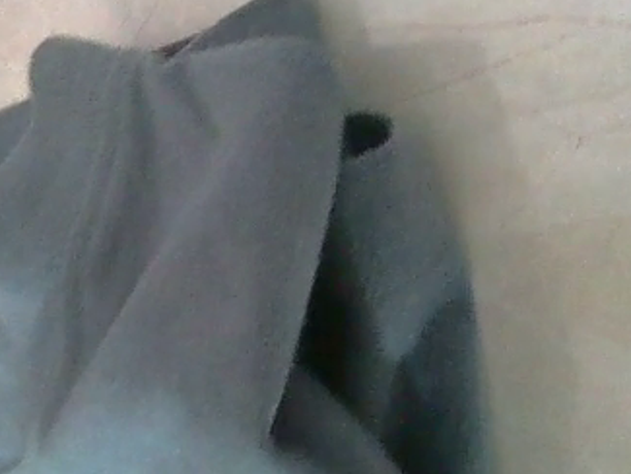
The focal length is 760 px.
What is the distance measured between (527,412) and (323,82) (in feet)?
0.217

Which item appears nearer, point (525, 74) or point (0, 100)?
point (525, 74)

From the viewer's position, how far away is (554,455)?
0.132m

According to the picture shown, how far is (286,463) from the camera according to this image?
126 mm

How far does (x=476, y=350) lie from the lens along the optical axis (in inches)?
5.35

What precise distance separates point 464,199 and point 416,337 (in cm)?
2.5

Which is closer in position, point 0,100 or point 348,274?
point 348,274

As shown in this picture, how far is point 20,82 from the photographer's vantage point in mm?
196

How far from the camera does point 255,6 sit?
0.462 feet

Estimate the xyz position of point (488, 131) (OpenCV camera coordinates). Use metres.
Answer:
(0.028, -0.017, 0.127)

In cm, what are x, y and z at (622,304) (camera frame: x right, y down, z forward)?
(4.7, 1.0, 12.1)

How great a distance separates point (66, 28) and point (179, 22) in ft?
0.125

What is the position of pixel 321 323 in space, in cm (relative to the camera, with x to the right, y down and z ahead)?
(0.1, 1.6, 13.8)

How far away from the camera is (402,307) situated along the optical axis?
132mm

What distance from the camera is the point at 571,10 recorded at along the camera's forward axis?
0.117 m

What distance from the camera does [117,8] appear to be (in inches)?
6.68

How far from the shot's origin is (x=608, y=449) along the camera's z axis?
0.127 meters

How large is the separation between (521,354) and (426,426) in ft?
0.068

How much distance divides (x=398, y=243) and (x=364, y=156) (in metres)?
0.016

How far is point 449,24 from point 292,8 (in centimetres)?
2.9
